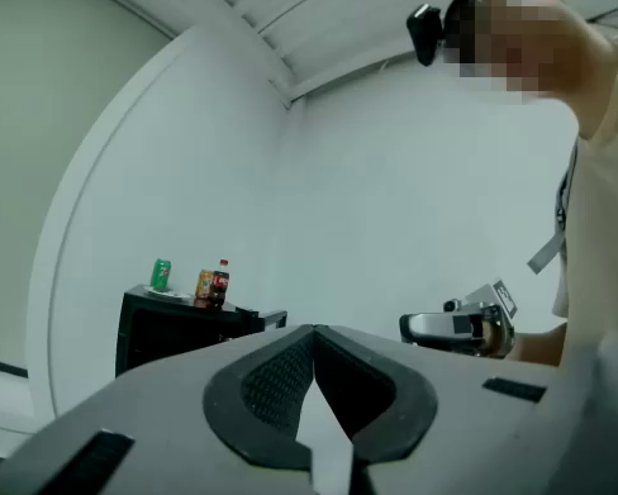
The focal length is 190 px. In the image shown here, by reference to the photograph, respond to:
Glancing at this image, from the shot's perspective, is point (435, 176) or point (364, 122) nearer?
point (435, 176)

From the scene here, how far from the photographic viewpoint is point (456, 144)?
725 mm

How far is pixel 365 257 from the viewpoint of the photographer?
2.739 feet

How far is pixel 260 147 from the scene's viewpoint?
1195mm

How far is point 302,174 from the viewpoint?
3.839 ft

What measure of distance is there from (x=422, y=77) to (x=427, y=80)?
0.170 feet

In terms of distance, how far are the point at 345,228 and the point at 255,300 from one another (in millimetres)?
658

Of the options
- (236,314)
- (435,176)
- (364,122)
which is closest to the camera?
(236,314)

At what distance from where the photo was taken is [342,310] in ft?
2.69

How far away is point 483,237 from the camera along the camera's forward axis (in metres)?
0.60

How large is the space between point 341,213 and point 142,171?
3.134 ft

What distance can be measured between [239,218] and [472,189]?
1.20 metres

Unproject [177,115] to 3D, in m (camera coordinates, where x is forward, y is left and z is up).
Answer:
(0.724, 0.664, 0.656)

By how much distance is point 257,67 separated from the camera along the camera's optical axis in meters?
1.12

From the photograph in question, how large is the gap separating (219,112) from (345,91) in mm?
971

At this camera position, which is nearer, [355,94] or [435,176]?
[435,176]

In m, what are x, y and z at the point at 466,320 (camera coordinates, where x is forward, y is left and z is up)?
(0.160, -0.162, -0.078)

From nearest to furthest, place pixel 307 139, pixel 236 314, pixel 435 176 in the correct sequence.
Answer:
pixel 236 314 → pixel 435 176 → pixel 307 139

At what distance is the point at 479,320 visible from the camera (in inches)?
6.39

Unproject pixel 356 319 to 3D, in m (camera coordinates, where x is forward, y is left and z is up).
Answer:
(0.780, -0.201, -0.309)

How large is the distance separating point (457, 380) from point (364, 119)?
1358mm

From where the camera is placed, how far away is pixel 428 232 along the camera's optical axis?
2.366ft

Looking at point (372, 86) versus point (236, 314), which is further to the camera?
point (372, 86)
